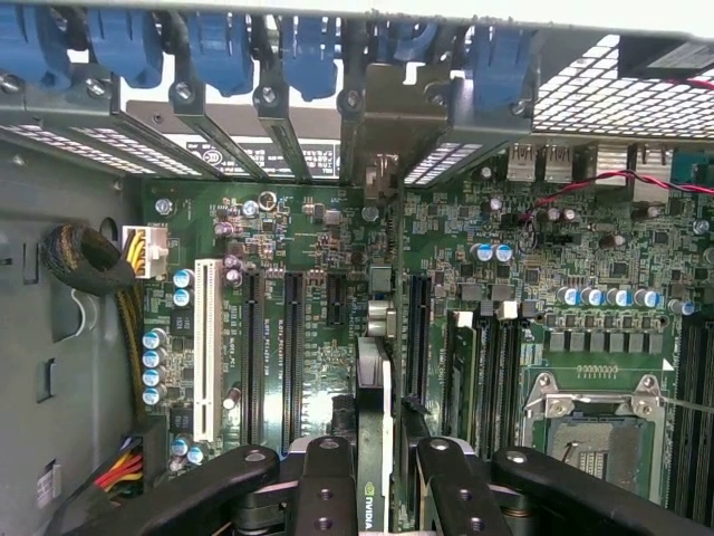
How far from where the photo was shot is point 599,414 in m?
0.225

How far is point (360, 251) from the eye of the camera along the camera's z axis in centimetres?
21.7

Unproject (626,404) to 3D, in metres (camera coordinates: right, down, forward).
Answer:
(0.140, 0.068, 0.226)

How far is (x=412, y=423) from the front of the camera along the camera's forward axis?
129 millimetres

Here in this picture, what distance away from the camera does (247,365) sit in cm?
21.6

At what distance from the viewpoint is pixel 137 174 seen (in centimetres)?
19.9

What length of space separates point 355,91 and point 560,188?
15.0 centimetres

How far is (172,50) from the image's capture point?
10.0 cm

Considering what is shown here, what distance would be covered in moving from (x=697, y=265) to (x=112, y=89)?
0.876 ft

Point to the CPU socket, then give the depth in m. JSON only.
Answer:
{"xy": [597, 431], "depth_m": 0.226}

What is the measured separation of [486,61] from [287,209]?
13.7 cm

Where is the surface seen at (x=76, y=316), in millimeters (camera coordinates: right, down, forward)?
(-111, 17, 173)

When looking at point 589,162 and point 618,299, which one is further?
point 618,299

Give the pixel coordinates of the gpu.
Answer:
(374, 440)

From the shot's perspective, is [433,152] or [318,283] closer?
[433,152]

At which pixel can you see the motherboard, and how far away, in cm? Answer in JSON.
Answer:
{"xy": [322, 240], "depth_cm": 21.6}

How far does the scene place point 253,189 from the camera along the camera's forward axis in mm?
214

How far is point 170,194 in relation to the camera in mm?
212

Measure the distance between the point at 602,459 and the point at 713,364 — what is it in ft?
0.249

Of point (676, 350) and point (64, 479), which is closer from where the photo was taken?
point (64, 479)
